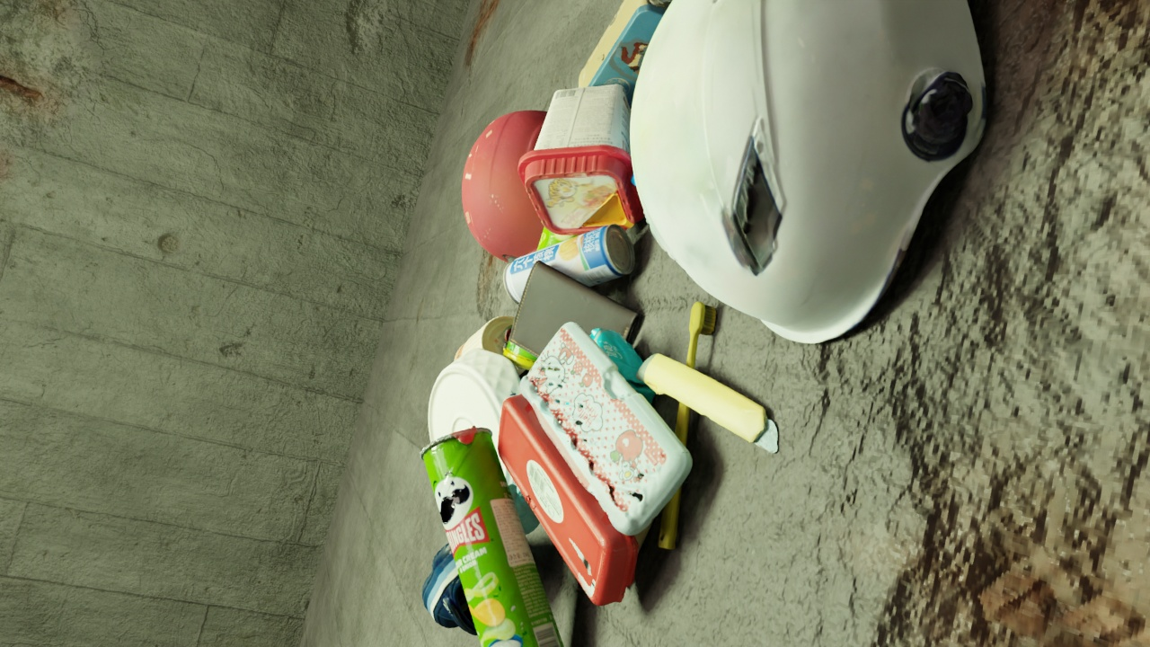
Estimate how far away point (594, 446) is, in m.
0.64
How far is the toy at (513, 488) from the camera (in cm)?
83.6
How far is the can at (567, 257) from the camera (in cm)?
85.0
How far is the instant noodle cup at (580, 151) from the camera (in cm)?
83.6
